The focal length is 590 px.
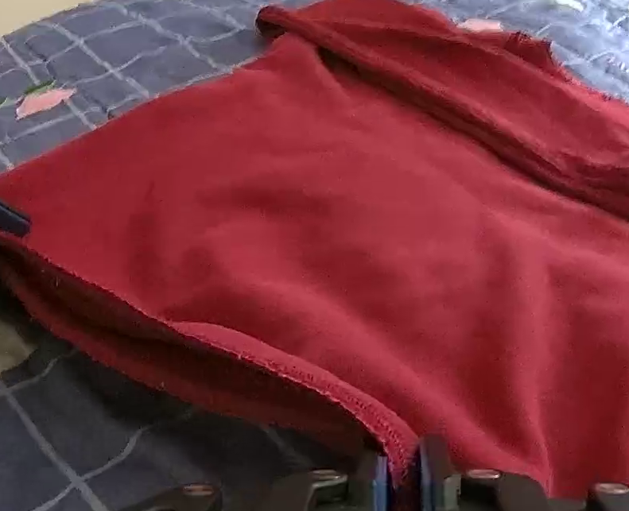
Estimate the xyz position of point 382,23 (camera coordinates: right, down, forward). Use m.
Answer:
(0.057, -0.216, 0.519)

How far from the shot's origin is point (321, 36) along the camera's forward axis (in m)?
0.467

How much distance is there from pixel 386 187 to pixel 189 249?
0.394ft

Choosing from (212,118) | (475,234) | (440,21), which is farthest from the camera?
(440,21)

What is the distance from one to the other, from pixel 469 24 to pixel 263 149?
35.5 centimetres

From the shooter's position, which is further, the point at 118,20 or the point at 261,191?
the point at 118,20

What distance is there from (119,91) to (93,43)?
11.2 cm

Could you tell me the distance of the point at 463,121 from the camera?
16.17 inches

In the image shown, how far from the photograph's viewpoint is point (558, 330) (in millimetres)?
262

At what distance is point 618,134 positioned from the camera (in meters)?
0.402

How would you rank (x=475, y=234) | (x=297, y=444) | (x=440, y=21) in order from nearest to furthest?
1. (x=297, y=444)
2. (x=475, y=234)
3. (x=440, y=21)

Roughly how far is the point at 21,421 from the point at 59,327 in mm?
44

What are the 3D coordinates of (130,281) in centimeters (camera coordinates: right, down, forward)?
(-9.3, 1.2, 29.0)

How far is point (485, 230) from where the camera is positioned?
32.0cm

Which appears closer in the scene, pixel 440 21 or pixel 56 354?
pixel 56 354

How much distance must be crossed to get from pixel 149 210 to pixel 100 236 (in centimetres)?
3.3

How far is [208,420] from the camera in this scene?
9.03 inches

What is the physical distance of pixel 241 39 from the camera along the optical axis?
0.515 metres

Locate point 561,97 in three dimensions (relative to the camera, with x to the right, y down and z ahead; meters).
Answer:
(0.195, -0.132, 0.439)

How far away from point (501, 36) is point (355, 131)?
0.226 meters

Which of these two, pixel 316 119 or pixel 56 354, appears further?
pixel 316 119

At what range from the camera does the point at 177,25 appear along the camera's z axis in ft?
1.745

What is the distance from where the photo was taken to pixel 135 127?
0.366m
